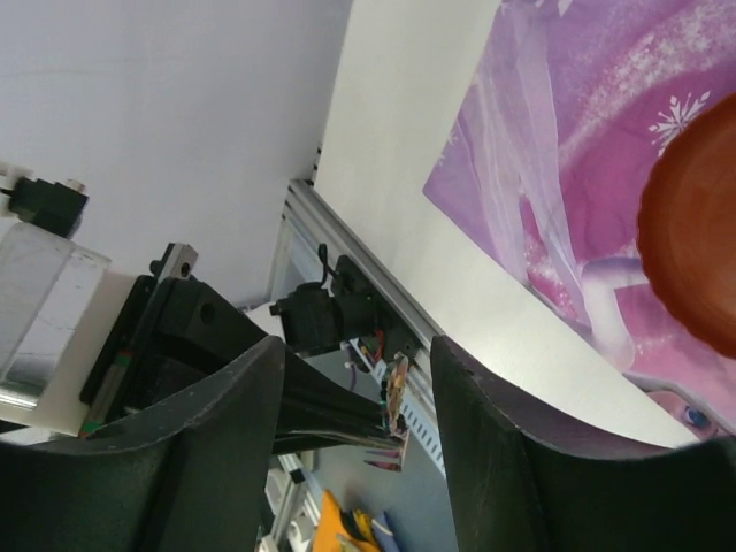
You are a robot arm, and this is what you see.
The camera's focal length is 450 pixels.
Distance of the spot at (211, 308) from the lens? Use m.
0.172

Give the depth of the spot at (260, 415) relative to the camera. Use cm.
11.3

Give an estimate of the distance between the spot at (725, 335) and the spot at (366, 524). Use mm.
584

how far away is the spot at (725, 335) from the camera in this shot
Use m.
0.290

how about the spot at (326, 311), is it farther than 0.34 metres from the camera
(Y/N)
Y

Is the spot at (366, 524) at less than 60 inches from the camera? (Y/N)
Y

